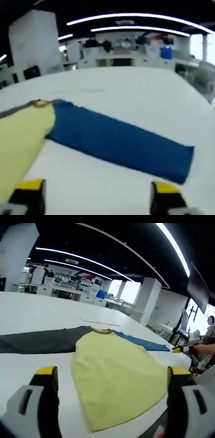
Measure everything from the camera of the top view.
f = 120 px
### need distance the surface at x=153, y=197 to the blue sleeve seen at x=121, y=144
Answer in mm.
151 mm

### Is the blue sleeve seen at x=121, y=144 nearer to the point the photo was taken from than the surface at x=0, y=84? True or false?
True

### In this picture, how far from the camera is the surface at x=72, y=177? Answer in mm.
161 mm

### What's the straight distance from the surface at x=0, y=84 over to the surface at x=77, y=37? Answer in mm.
4505 mm

